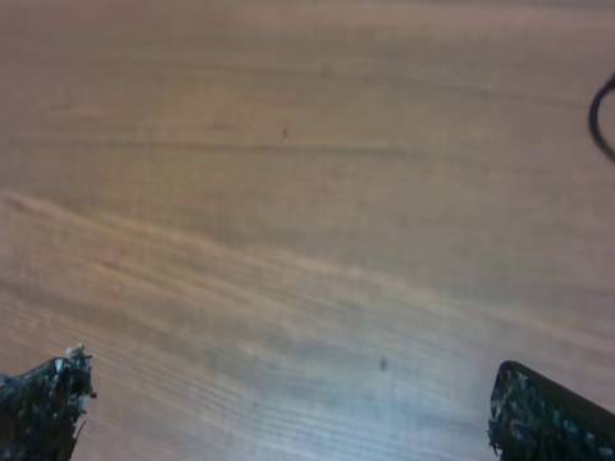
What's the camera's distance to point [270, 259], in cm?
about 28.5 cm
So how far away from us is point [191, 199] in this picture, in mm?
about 325 mm
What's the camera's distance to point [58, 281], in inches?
about 11.4 in
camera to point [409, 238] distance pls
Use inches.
about 11.2 in
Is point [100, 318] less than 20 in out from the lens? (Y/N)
Y
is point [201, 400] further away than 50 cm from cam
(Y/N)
N
